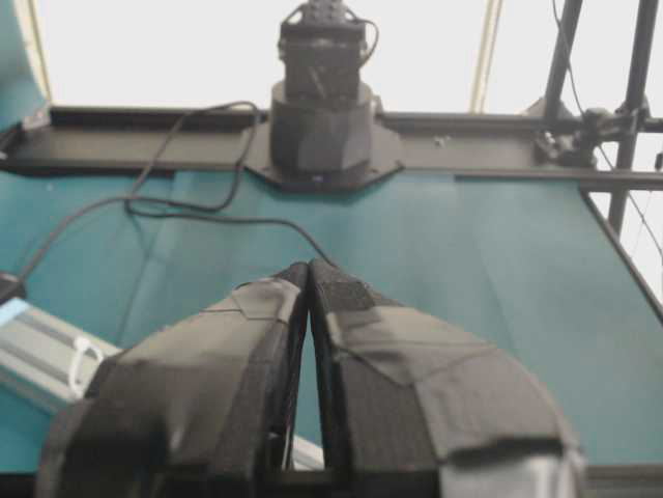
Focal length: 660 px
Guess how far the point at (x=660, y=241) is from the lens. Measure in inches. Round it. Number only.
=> 27
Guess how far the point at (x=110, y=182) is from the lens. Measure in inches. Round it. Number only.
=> 31
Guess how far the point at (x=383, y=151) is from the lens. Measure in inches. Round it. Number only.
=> 32
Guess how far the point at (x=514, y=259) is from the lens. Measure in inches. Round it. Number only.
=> 26
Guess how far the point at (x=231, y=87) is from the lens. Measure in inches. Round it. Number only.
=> 54
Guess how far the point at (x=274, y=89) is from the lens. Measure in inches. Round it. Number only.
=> 31
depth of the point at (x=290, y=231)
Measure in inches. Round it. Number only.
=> 27
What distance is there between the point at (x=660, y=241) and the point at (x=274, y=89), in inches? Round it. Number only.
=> 18
